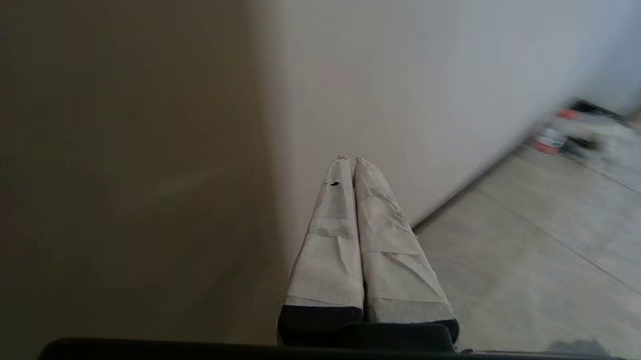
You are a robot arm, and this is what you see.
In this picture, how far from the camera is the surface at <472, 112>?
728 millimeters.
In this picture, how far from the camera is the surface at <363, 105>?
451 millimeters.
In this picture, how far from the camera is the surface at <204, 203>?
381 millimeters.
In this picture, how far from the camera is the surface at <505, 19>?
567 millimeters.
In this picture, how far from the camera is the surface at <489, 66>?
642 millimeters.
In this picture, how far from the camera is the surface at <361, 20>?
358 millimeters.
